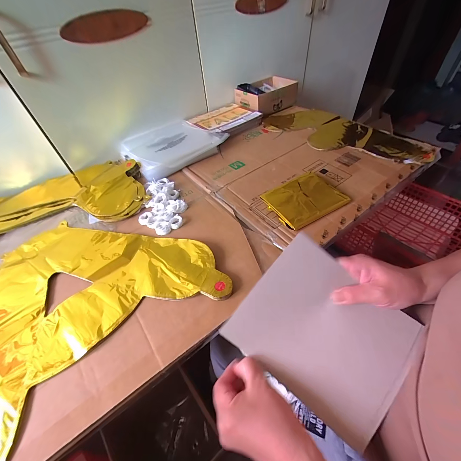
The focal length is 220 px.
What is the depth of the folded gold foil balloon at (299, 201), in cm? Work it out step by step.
Edge pixels: (260, 196), (350, 201)
Real span: about 18.2 cm
Span in pixels = sqrt((350 - 260)^2 + (201 - 196)^2) = 90 px
Distance from the camera = focal length * real span / span in pixels = 220 * 18.2 / 90 = 44.5 cm
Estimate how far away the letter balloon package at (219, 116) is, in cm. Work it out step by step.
Edge pixels: (185, 121), (261, 114)
Real span: about 24.7 cm
Span in pixels = sqrt((261 - 185)^2 + (121 - 114)^2) = 76 px
Distance from the camera = focal length * real span / span in pixels = 220 * 24.7 / 76 = 71.5 cm
